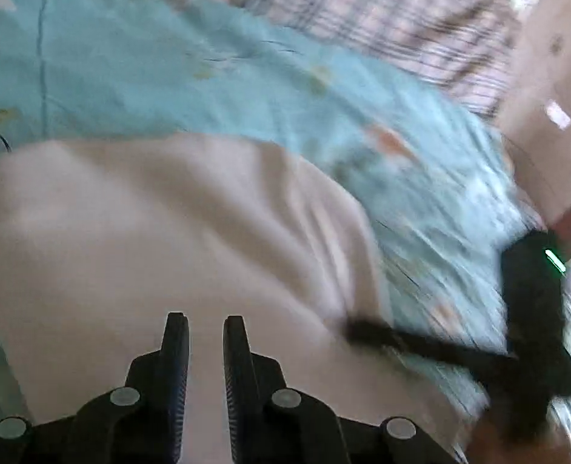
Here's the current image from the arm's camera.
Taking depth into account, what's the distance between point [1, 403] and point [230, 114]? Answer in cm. 29.9 centimeters
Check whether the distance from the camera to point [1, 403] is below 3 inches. No
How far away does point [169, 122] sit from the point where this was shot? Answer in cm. 28.7 centimeters
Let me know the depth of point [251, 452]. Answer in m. 0.064 meters
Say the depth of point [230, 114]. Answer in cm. 33.7 centimeters
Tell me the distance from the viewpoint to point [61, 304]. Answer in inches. 4.8 inches
